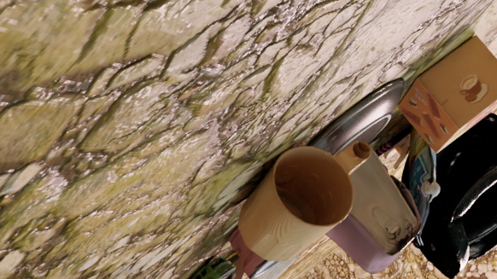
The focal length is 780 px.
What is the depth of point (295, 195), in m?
0.740
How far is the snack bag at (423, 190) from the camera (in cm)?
108.0
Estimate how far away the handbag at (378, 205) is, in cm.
109.0
